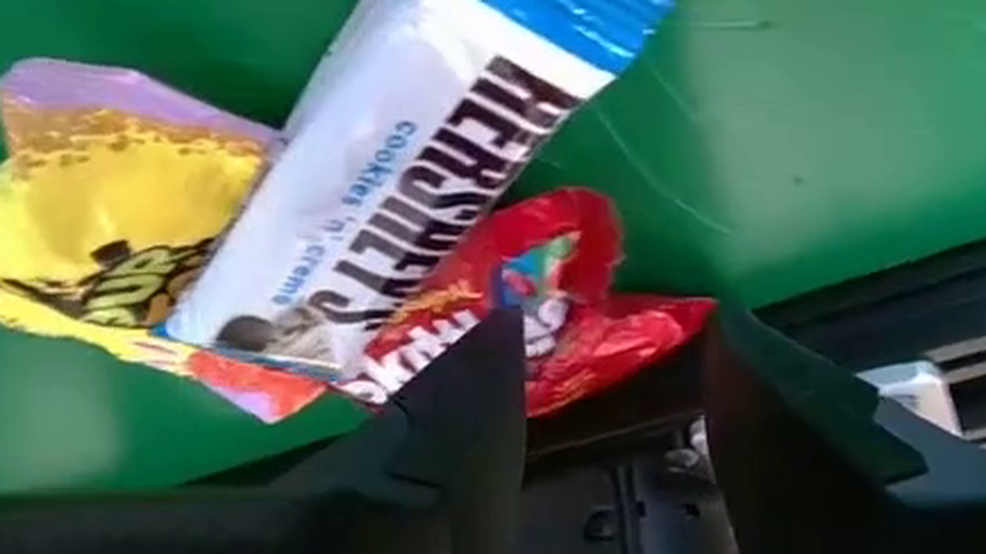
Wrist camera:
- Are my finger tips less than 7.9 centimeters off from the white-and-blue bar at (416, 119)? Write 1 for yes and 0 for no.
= 1
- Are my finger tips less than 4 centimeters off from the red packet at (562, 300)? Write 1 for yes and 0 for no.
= 1
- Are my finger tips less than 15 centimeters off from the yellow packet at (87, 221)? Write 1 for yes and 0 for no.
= 1
